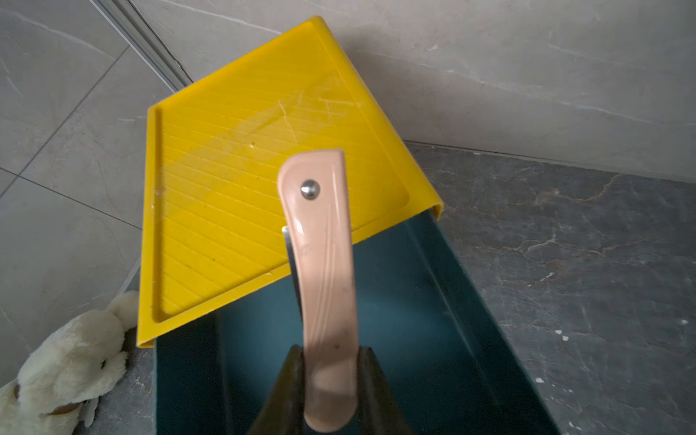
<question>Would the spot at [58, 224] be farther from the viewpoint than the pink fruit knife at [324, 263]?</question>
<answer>Yes</answer>
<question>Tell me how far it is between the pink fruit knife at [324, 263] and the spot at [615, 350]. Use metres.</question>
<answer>~0.360 metres</answer>
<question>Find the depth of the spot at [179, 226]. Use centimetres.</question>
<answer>Looks like 16.8 centimetres.</answer>
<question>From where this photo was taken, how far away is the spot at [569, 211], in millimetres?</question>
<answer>About 313 millimetres from the camera.</answer>
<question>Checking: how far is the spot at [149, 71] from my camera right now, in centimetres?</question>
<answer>47.2 centimetres or so.</answer>
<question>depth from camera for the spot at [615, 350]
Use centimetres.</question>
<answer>Its depth is about 25.2 centimetres.</answer>
